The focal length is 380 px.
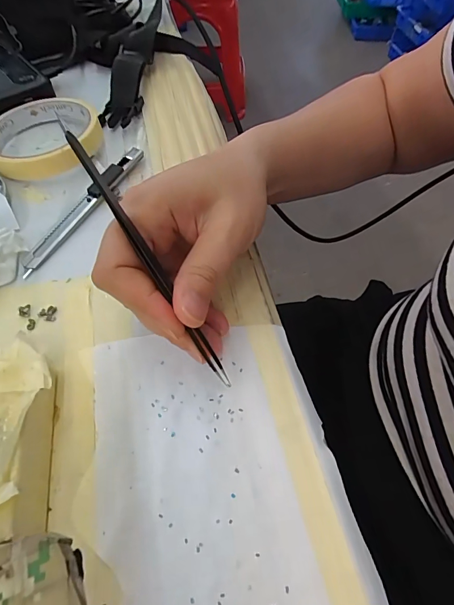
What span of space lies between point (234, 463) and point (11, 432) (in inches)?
3.79

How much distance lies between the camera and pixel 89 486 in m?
0.170

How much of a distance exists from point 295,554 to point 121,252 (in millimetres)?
148

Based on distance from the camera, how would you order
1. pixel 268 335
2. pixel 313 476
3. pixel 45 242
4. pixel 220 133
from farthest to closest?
pixel 220 133, pixel 45 242, pixel 268 335, pixel 313 476

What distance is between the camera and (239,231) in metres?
0.186

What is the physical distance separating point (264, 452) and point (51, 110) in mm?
318

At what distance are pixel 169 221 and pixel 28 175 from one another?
0.532 ft

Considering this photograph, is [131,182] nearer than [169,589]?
No

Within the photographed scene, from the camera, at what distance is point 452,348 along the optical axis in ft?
0.681

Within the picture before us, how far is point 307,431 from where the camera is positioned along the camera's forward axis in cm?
18.5

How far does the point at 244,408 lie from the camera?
19.1cm

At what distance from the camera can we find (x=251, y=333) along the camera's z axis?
0.707ft

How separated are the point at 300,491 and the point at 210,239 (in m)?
0.124

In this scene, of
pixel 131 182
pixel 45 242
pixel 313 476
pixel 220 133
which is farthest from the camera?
pixel 220 133

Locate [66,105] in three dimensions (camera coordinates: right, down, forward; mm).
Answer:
(-134, -164, 314)

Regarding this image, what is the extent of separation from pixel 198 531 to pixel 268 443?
48 mm

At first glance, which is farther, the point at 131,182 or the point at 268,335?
the point at 131,182

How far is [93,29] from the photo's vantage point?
0.384 m

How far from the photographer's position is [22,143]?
314mm

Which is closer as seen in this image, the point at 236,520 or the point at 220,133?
the point at 236,520

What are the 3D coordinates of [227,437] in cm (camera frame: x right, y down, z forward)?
(0.0, 6.6, 18.3)

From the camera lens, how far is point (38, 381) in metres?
0.162

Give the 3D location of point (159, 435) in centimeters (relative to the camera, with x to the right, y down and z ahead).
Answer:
(-3.3, 6.4, 18.3)
